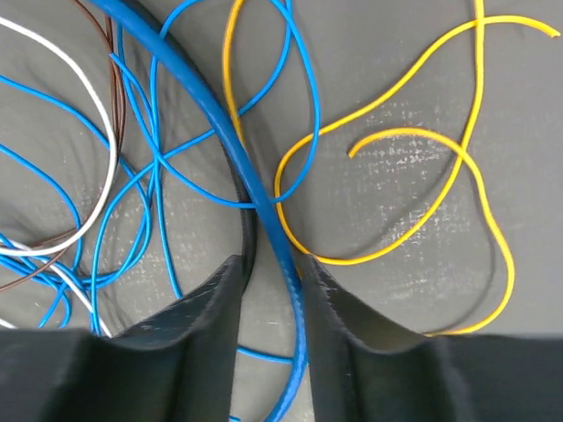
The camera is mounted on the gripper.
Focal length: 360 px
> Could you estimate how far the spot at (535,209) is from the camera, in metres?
Approximately 0.143 m.
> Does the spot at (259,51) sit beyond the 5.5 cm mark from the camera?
Yes.
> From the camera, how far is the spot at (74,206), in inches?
Approximately 6.0 in.
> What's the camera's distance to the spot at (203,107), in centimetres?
Approximately 12.6 cm.
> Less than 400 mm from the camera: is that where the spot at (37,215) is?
Yes.
